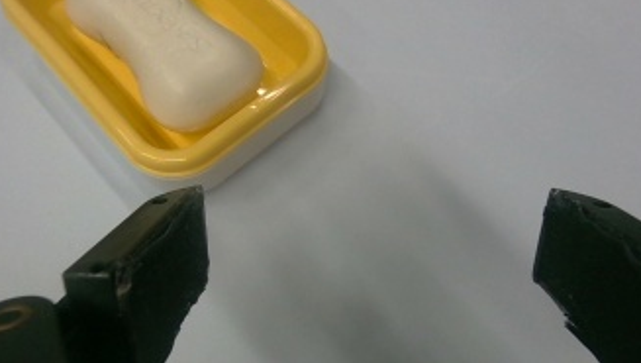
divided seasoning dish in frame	NO.
yellow soap dish pixel	(300, 44)
pixel (563, 326) depth estimate	17.7 centimetres.
further back: pixel (587, 18) or pixel (247, 263)	Pixel (587, 18).
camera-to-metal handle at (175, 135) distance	No metal handle in view.
